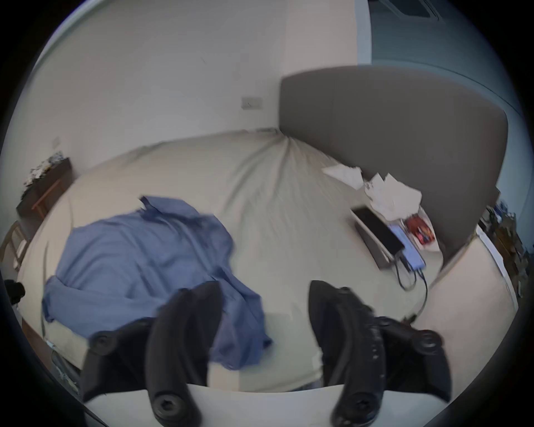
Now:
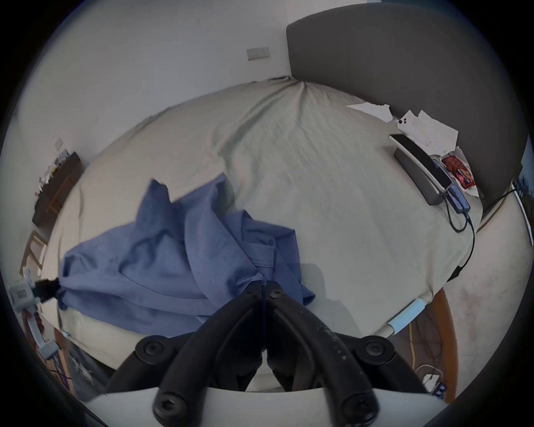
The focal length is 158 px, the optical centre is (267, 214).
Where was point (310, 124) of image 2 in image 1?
[286, 194]
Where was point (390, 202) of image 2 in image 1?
[341, 271]
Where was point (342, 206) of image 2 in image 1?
[299, 276]
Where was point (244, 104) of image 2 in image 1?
[232, 160]
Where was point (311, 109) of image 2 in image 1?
[289, 175]
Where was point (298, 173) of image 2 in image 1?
[268, 245]
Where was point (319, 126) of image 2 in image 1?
[293, 196]
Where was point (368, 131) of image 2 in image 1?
[335, 201]
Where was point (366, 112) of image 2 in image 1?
[338, 179]
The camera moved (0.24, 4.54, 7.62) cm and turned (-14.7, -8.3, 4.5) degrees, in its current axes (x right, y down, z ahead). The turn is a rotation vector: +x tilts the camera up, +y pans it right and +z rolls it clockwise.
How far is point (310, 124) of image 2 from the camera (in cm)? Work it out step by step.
Match in image 1: (286, 194)
Lens distortion: too large to triangulate
Estimated depth ≈ 34.9 cm
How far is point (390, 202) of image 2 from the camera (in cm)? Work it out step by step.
Match in image 1: (341, 271)
Lens distortion: too large to triangulate
Estimated depth ≈ 19.2 cm
